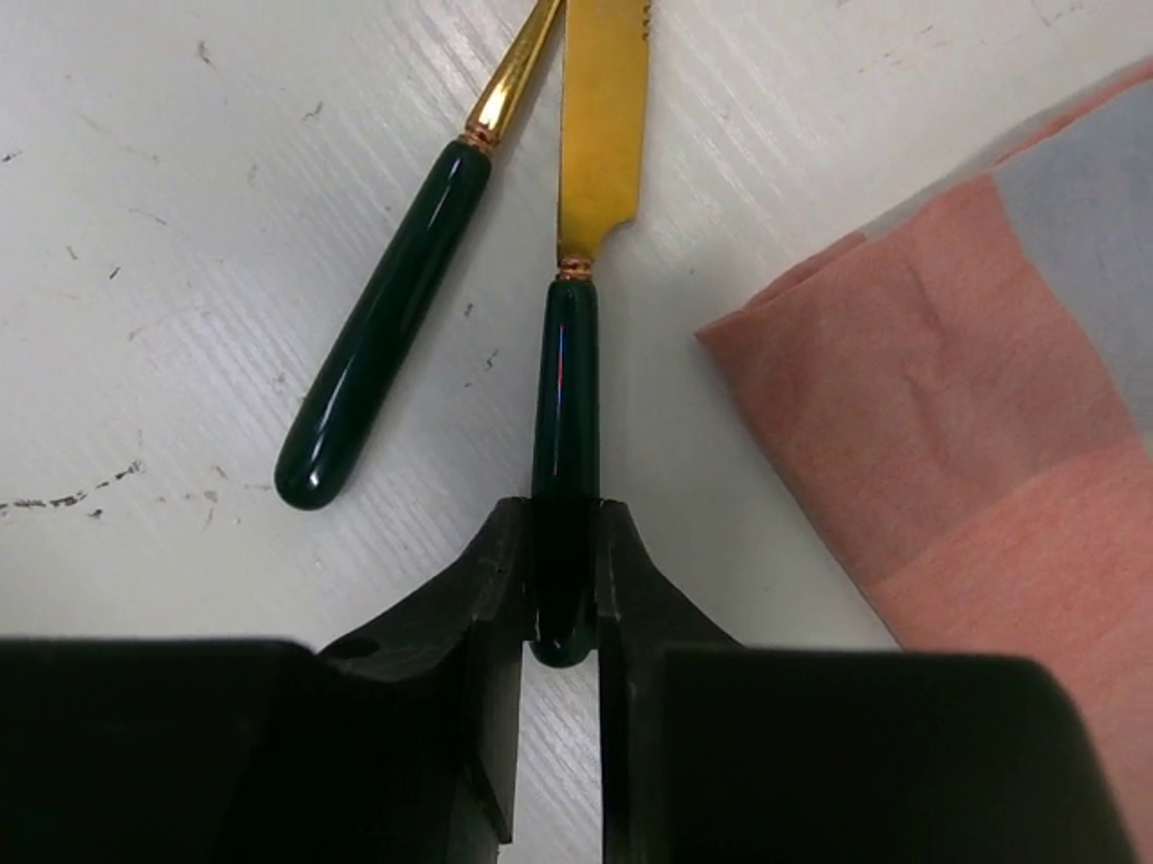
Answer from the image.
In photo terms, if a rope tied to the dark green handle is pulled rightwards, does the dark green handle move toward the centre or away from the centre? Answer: Toward the centre.
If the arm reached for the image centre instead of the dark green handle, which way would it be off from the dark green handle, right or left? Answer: Right.
